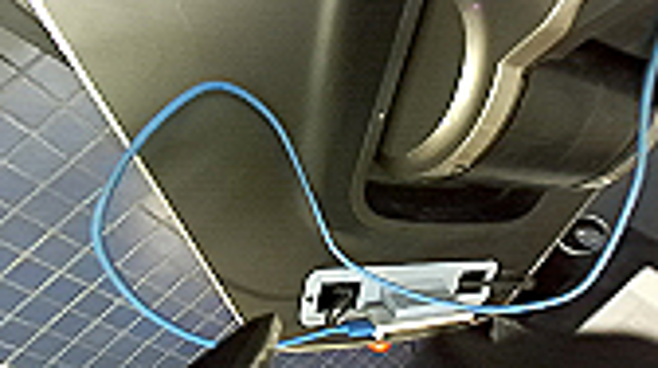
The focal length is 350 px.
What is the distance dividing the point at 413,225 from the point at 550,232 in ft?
0.728

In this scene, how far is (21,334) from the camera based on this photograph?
0.571 metres

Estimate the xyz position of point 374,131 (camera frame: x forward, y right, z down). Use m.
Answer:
(0.225, 0.032, -0.040)

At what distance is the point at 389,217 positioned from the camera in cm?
27.1

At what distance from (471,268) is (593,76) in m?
0.218

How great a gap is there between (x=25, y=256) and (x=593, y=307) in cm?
115.3

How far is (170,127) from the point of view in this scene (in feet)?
0.672

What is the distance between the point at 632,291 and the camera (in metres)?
0.813

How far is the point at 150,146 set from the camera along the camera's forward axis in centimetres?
20.5

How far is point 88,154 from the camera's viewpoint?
49.3cm

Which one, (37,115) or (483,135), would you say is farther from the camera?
(37,115)

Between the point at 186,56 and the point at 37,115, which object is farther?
the point at 37,115

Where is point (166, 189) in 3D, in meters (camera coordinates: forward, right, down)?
(0.217, -0.098, -0.002)

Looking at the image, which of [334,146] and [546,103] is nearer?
[546,103]

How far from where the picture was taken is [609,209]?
102.7 centimetres

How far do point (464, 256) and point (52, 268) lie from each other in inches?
23.42

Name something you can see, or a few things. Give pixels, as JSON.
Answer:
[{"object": "blue cable", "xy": [146, 127]}]

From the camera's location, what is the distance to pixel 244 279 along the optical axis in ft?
0.866
